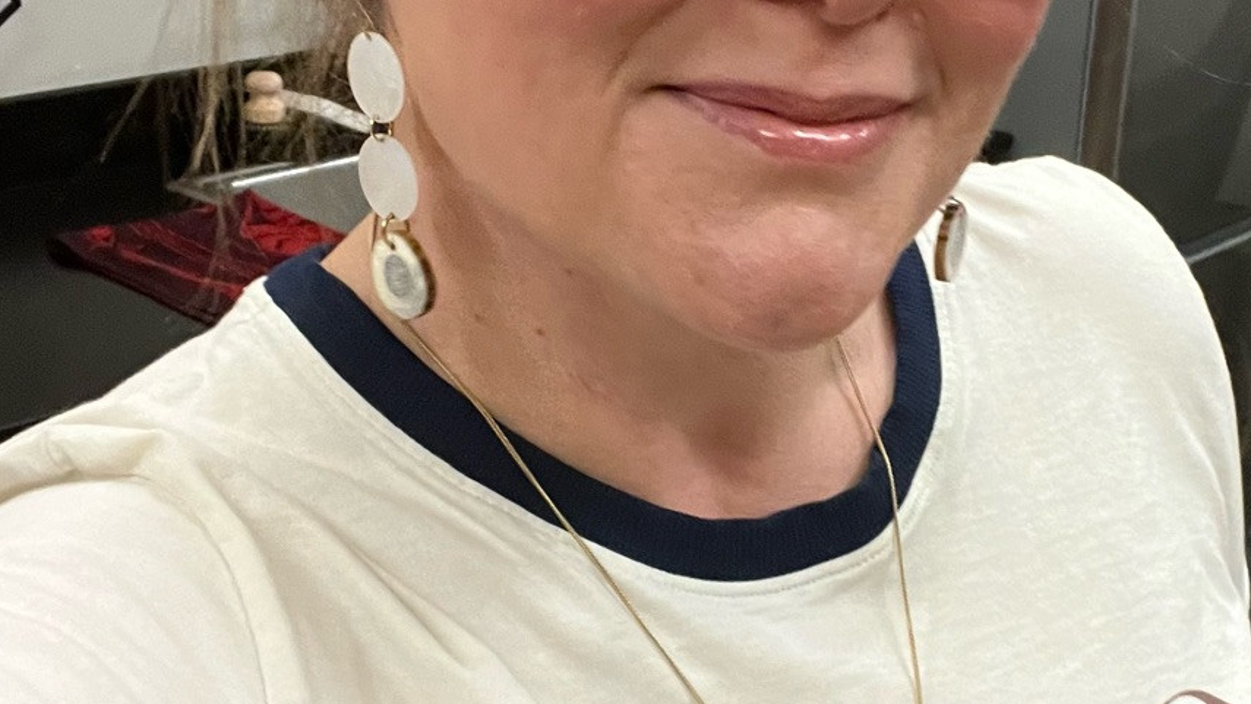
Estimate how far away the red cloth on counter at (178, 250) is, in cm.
191.9
